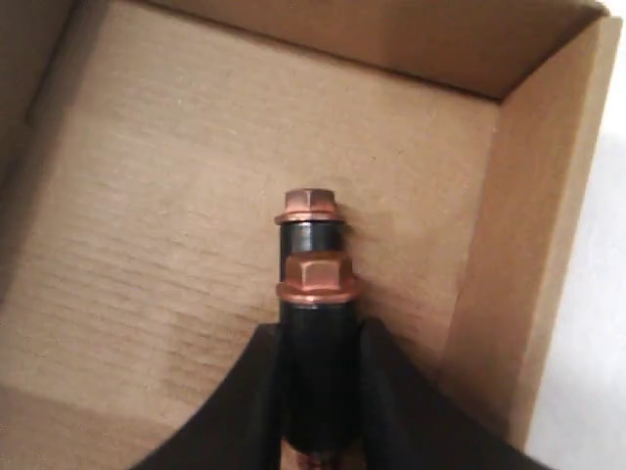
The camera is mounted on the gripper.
what depth is point <423, 121> at Answer: 5.6 inches
I need the actual distance from point <463, 150> to point <88, 421>, not the on-screen one. Answer: 5.1 inches
How far does point <88, 421> lie from the point of view of this shot? Answer: 5.1 inches
How far is point <282, 84> from me, looking through this camera? Answer: 5.8 inches
Estimate the camera's range to point <272, 144>. Answer: 5.5 inches
Distance of point <316, 154> from the lens? Answer: 5.5 inches
Point <463, 150>: less than 10 inches from camera? Write 1 for yes and 0 for no. Answer: 1
depth from camera for point <48, 93> Answer: 5.6 inches
